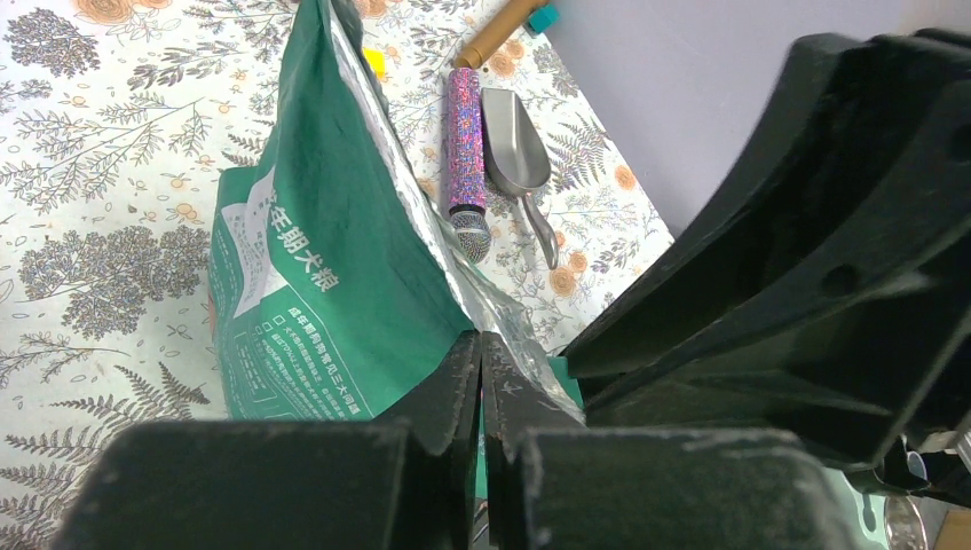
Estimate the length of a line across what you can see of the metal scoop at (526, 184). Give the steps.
True span: about 22.7 cm
Endpoints: (485, 89), (558, 258)
Apparent span = sqrt((558 - 485)^2 + (258 - 89)^2) = 184 px
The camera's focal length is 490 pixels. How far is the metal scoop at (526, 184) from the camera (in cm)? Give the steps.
Depth = focal length * true span / apparent span = 490 * 22.7 / 184 = 60.5 cm
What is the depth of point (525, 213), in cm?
61.4
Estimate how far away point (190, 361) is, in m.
0.397
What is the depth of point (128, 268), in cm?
39.3
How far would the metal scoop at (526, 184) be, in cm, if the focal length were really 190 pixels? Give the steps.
Depth = focal length * true span / apparent span = 190 * 22.7 / 184 = 23.4 cm
